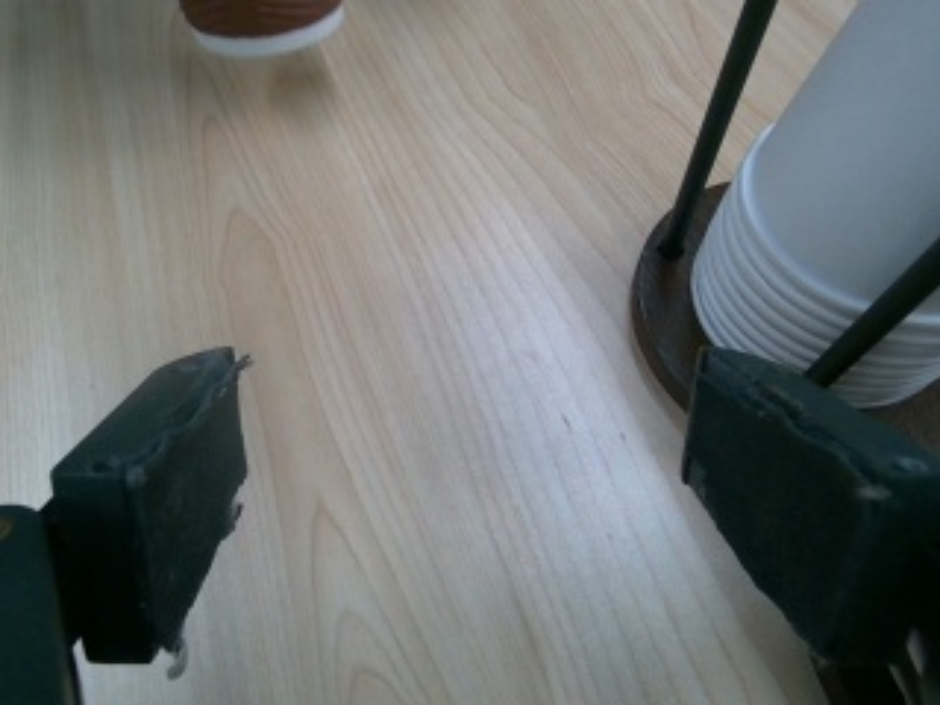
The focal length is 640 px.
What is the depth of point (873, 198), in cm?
13.1
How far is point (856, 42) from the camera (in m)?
0.129
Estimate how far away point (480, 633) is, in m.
0.171
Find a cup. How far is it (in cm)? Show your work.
Position in the image: (292, 30)
Edges: (195, 29), (333, 29)
Size in the image = 333 − 195 = 138 px
Real size ≈ 5.2 cm
Depth = focal length × real size ÷ size in the image = 640 × 5.2 ÷ 138 = 24.1 cm
